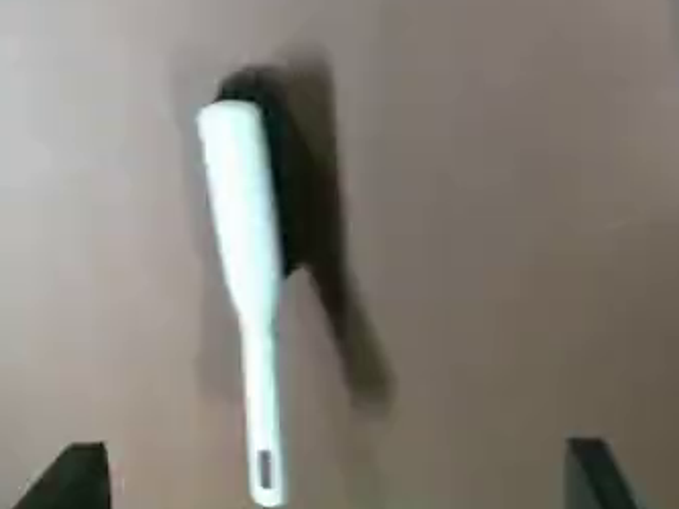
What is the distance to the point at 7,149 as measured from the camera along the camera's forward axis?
565 millimetres

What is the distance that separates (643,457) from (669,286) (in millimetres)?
149

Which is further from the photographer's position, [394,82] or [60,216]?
[60,216]

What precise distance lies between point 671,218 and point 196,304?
1.136 ft

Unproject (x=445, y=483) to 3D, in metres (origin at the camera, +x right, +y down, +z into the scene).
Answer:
(0.085, 0.182, 0.646)

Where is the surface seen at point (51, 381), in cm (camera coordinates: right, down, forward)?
(-22.5, 9.9, 64.9)

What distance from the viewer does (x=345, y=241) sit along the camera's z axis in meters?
0.564

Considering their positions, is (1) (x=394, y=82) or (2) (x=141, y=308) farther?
(2) (x=141, y=308)

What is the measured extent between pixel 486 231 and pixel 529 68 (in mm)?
118

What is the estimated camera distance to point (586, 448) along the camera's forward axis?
0.434 ft

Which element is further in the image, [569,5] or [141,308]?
[141,308]

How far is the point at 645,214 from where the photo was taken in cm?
52.7

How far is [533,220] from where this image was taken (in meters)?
0.539

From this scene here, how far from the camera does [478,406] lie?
0.611 metres

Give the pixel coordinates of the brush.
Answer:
[245,271]

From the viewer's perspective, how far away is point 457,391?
607 millimetres

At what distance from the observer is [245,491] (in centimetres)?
67.4

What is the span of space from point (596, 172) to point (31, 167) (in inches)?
15.49
